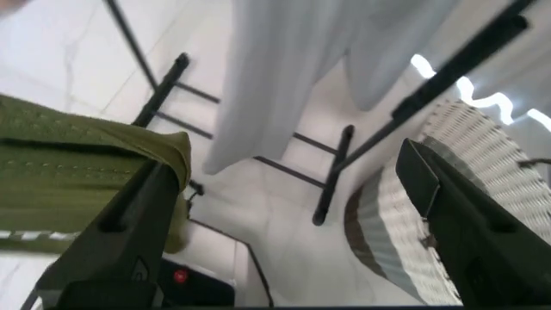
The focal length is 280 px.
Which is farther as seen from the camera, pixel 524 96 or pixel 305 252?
pixel 524 96

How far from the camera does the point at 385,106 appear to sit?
1162 millimetres

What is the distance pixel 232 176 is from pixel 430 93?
678 millimetres

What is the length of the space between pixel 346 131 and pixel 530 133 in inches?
35.59

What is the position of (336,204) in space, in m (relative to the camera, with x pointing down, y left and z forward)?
(0.182, -0.225, 1.010)

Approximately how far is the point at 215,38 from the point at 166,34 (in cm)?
20.1

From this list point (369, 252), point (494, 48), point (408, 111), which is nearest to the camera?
point (494, 48)

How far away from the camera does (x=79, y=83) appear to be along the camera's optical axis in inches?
40.50

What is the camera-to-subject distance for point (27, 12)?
3.569ft

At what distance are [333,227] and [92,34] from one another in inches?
47.21

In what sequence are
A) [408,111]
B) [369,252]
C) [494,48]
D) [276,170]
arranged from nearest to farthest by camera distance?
[494,48] → [408,111] → [369,252] → [276,170]

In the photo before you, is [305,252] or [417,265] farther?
[305,252]

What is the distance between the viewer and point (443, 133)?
2.541ft

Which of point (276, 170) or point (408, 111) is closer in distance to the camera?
point (408, 111)

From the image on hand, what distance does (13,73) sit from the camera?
3.295 ft

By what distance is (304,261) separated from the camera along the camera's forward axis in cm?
93.7

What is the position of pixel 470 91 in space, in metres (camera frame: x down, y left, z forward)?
(-0.283, -0.890, 1.251)

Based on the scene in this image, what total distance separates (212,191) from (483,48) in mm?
821

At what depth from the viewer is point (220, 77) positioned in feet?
3.67

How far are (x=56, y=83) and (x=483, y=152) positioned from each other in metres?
1.41

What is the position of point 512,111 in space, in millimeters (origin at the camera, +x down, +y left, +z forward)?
(-194, -1091, 1259)

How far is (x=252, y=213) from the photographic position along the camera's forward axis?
96.6cm

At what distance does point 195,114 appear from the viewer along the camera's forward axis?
1049mm
